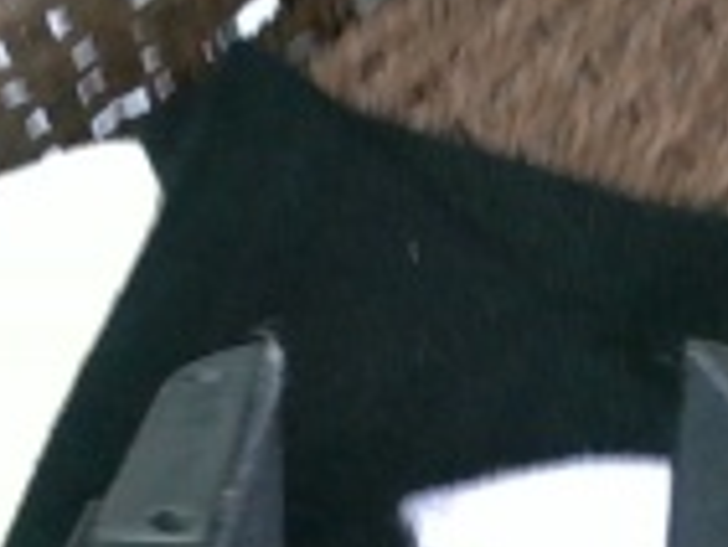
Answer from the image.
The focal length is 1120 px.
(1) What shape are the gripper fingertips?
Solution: They are angular and taper toward the tip.
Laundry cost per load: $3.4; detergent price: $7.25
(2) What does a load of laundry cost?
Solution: A load of laundry costs $3.4.
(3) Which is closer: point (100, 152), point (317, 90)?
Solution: Point (317, 90)
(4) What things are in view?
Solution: Dark fabric, two gripper fingers, white areas, brown textured surface, patterned surface
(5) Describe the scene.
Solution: A dark, nearly black piece of fabric fills the middle of a blurry view, with two grey gripper fingers reaching in from below. Bright white areas show at the left and bottom. A brown, textured surface and a brown-and-white patterned one lie along the top.
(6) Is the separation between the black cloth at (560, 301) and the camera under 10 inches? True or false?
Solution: True
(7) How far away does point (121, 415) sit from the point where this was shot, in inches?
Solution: Approx. 5.9 inches
